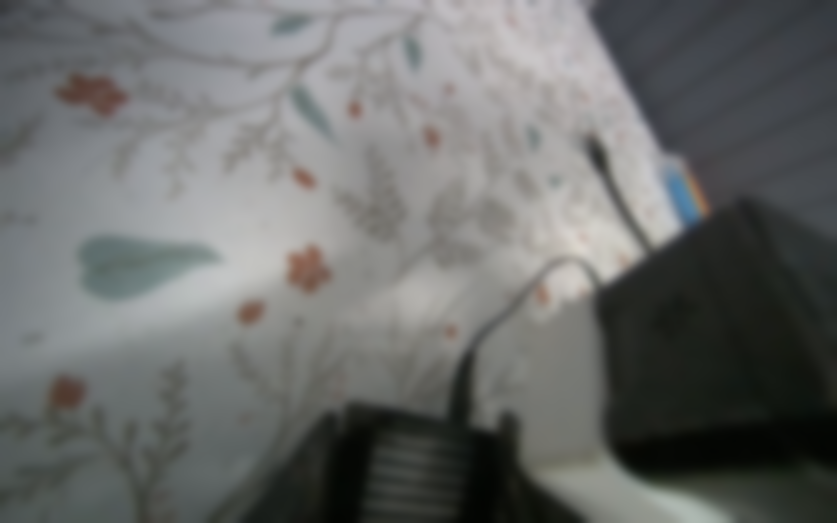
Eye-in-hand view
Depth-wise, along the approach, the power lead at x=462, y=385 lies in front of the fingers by 0.9 inches.
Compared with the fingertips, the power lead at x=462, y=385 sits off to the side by 0.7 inches to the right.
